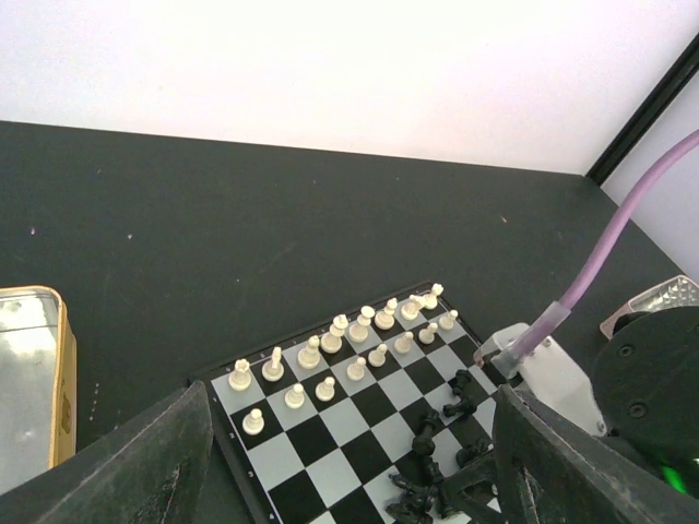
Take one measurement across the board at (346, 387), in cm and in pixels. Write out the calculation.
Real size ≈ 16.3 cm
Edges: (320, 323), (392, 500)
Apparent size = √((392 − 320)² + (500 − 323)²) = 191 px
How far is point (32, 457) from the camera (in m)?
0.29
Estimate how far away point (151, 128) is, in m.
0.59
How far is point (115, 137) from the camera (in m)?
0.55
